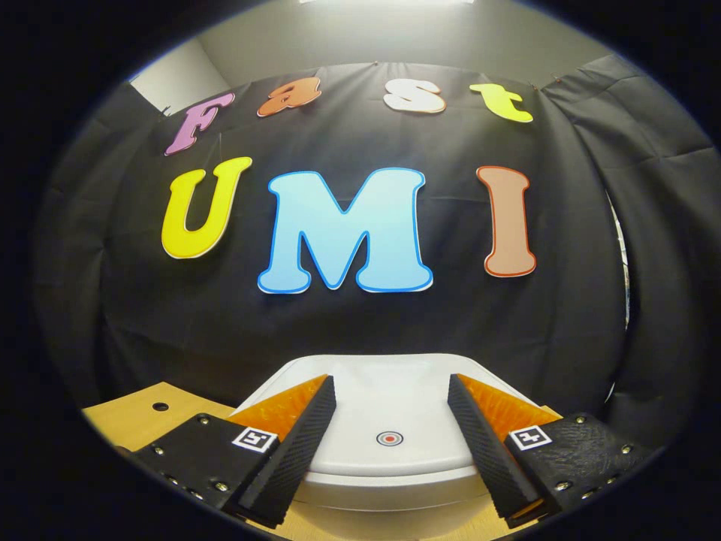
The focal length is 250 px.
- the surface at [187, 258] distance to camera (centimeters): 49.4
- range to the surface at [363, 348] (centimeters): 45.3
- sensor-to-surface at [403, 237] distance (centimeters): 44.6
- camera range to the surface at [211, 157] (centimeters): 53.4
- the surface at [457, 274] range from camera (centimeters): 45.2
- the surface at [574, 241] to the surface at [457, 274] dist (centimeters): 35.5
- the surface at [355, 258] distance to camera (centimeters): 45.1
